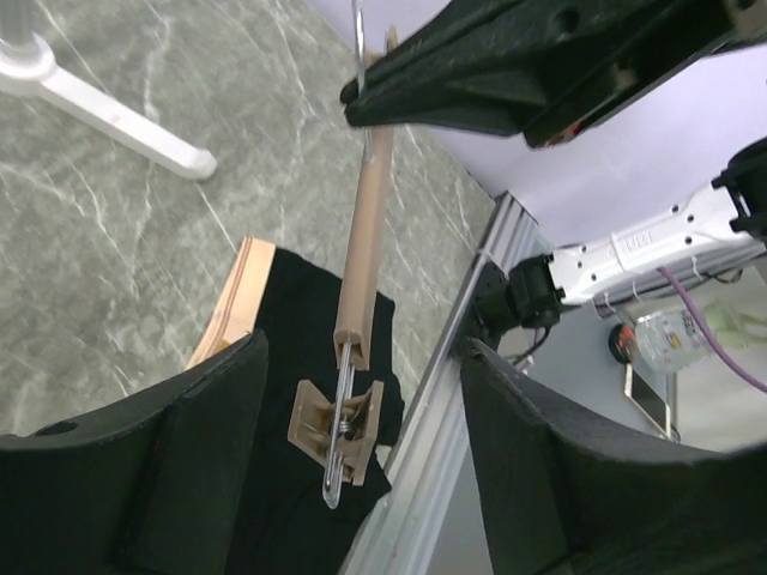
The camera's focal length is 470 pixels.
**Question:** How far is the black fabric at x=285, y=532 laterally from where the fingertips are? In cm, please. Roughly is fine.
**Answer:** left by 8 centimeters

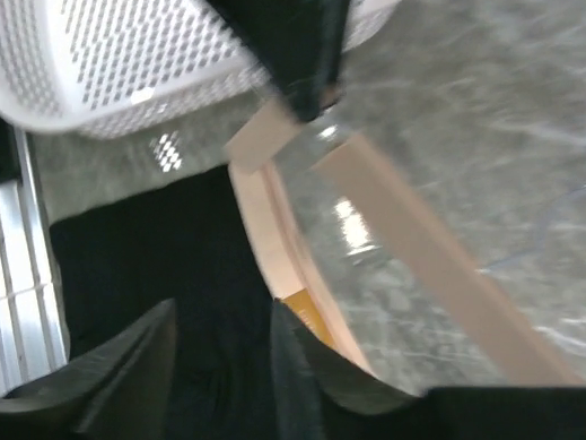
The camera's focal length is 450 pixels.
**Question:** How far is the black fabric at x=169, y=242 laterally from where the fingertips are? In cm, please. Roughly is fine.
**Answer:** left by 5 centimeters

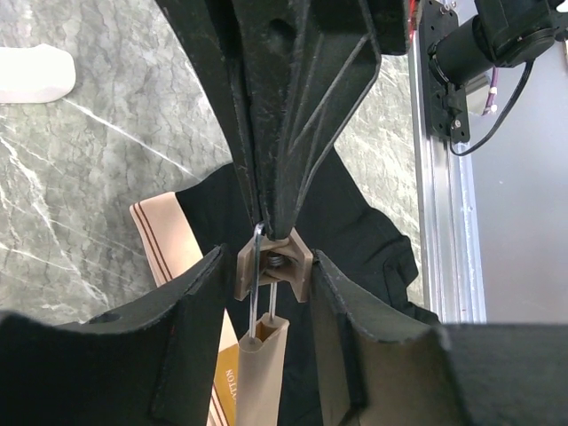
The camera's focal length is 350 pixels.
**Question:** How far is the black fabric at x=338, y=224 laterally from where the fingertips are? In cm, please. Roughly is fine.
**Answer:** right by 6 centimeters

